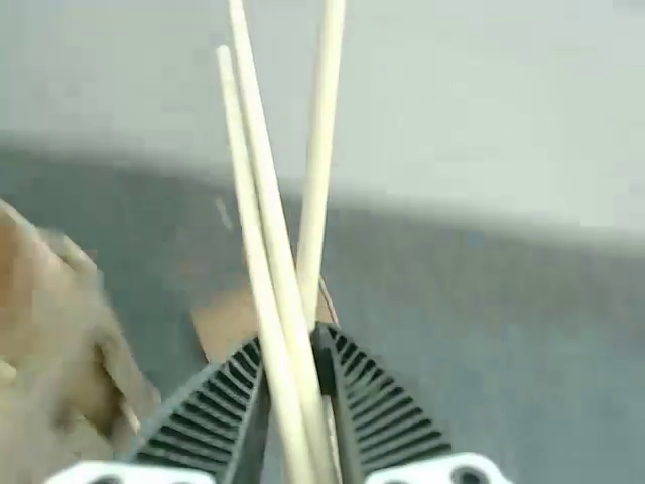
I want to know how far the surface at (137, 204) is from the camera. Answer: Approximately 42.7 cm.
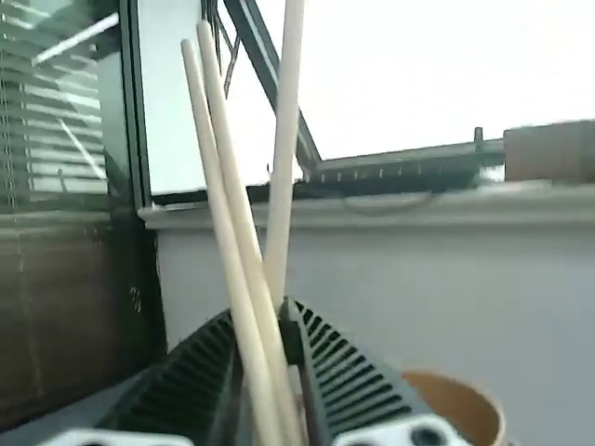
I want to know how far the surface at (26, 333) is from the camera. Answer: Approximately 54.0 cm.
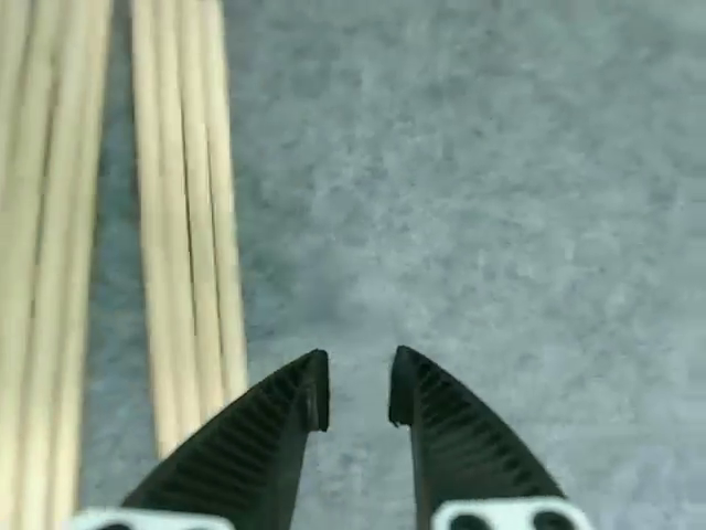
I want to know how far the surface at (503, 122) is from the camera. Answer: Approximately 15.9 cm.
